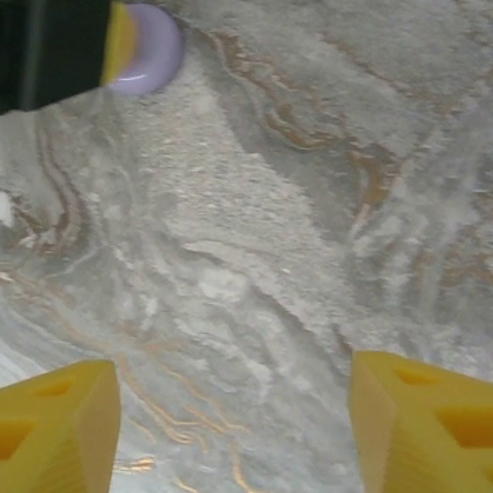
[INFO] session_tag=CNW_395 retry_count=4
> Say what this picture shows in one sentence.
A grey marbled surface with gold-brown veins is seen from above between two yellow gripper fingers, with a rounded lilac object and a dark object at the top left.
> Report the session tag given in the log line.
The session tag is CNW_395.
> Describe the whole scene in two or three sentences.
The view looks down on a grey, stone-patterned surface with white patches and coppery veins. Yellow gripper fingers reach in from the lower left and lower right corners. At the top left, a dark blurry shape and a strip of yellow partly cover a smooth, rounded lilac object.
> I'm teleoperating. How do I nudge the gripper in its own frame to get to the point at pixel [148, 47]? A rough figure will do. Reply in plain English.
2 inches left, 0 inches up and 8 inches forward from the fingertips.
